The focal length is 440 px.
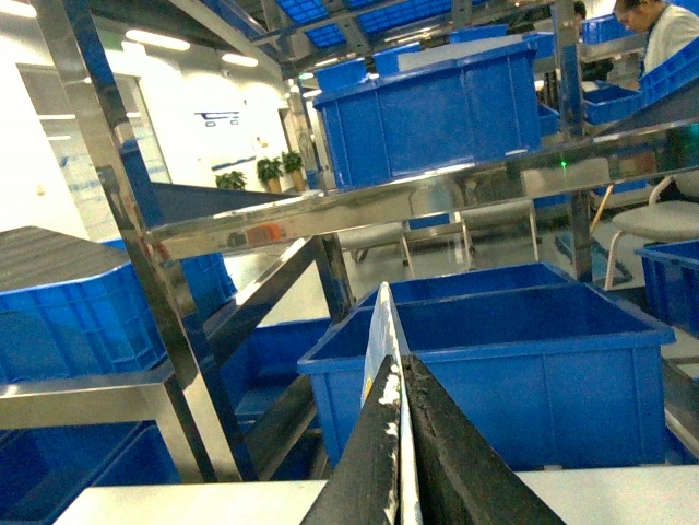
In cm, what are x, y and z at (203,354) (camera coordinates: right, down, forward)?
(-21.1, 11.3, 58.7)

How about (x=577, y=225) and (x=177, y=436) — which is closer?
(x=177, y=436)

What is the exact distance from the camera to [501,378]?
560 millimetres

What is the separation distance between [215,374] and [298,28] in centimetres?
69.4

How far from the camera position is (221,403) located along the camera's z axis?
0.61 m

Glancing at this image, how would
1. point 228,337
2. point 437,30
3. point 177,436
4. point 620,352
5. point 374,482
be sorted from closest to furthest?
1. point 374,482
2. point 620,352
3. point 177,436
4. point 228,337
5. point 437,30

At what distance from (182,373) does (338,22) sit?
0.73 metres

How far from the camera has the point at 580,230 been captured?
3.552ft

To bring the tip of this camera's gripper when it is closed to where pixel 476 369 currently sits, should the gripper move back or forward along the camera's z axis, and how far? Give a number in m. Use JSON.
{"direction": "forward", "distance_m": 0.465}

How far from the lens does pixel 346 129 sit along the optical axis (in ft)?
2.40

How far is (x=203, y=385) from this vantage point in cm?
58.1

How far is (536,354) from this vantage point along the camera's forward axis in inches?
21.33

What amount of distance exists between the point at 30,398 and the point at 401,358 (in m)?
0.79

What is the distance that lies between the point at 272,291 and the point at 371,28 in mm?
616

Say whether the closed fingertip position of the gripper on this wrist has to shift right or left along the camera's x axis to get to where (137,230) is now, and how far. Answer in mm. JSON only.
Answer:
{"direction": "left", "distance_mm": 281}

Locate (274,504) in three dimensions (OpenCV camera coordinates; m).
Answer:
(-0.109, 0.295, 0.548)

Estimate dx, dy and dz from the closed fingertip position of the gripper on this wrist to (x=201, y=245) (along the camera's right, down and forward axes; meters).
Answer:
(-0.199, -0.053, 0.423)

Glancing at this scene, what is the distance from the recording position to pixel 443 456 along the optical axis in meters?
0.07

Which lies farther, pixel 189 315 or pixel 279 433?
pixel 279 433

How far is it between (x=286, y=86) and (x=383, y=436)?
1.15 m

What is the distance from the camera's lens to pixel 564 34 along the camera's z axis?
96.3cm

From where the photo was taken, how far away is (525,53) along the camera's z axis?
64.4 cm

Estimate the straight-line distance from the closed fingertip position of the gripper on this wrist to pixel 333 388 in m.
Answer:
0.55

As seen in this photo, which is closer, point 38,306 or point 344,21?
point 38,306

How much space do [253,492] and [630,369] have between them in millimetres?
498

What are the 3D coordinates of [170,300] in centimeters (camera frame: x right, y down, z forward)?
(-24.1, 3.7, 55.4)

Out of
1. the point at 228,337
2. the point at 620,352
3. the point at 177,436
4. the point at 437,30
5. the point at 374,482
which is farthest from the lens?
the point at 437,30
